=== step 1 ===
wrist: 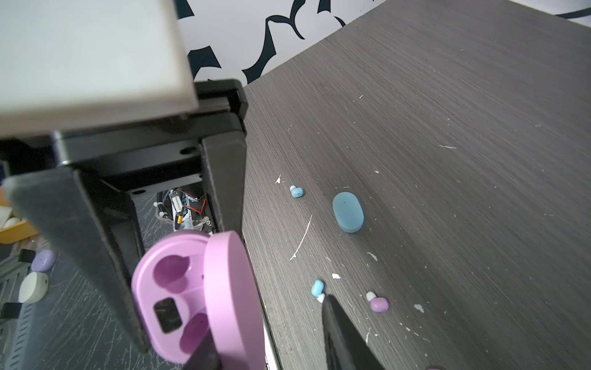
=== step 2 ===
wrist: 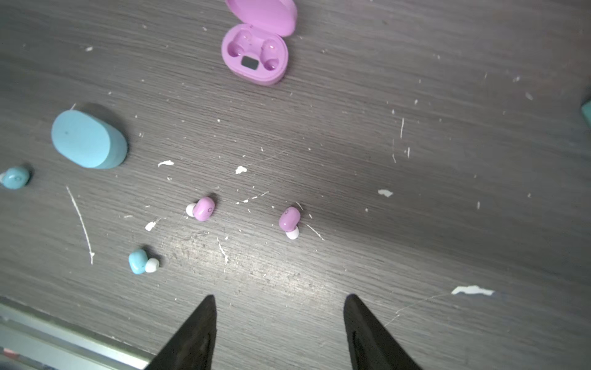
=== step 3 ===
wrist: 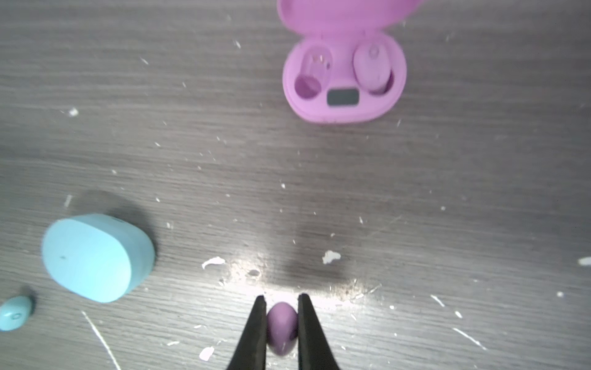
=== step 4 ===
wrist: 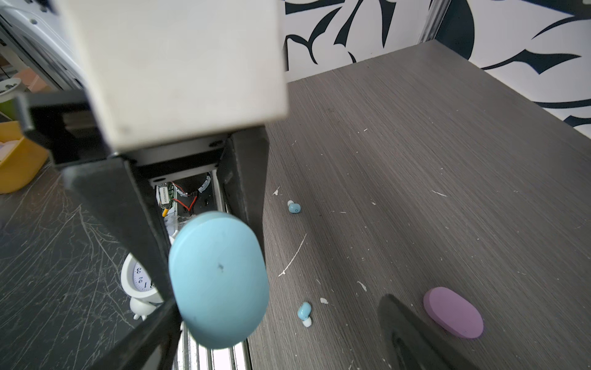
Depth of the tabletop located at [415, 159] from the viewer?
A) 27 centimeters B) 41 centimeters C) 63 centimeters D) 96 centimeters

B)

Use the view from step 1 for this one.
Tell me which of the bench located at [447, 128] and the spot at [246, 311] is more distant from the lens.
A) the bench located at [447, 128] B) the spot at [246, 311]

A)

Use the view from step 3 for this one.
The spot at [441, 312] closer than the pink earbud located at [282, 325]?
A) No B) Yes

A)

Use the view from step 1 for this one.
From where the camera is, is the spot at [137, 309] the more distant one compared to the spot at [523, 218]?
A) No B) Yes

A)

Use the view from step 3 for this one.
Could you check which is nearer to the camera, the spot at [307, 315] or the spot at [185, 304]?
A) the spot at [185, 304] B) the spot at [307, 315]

B)

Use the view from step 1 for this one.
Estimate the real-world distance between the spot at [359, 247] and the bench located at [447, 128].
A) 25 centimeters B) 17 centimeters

A)

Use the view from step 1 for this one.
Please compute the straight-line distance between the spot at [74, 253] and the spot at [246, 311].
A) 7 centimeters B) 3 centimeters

A)

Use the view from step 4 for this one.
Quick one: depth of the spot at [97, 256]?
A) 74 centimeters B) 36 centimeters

B)

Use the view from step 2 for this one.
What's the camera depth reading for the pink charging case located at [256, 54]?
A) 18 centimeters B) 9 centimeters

A)

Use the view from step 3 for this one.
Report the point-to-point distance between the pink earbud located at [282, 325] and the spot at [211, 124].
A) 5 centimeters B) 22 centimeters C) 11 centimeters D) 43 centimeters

C)

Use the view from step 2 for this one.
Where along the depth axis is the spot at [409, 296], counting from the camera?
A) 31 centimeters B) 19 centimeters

B)

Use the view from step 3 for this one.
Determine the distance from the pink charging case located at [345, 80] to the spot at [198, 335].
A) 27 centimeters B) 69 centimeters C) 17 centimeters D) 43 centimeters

C)

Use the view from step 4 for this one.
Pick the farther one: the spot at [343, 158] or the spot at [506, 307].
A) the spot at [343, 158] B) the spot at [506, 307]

A)

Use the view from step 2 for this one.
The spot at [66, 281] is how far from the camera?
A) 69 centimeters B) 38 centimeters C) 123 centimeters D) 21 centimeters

D)

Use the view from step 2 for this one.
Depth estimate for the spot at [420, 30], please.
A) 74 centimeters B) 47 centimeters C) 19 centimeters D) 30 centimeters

C)

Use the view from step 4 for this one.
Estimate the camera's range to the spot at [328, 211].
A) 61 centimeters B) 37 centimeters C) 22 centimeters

B)

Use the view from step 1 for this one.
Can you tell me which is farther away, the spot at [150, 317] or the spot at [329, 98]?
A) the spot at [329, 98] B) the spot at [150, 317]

A)

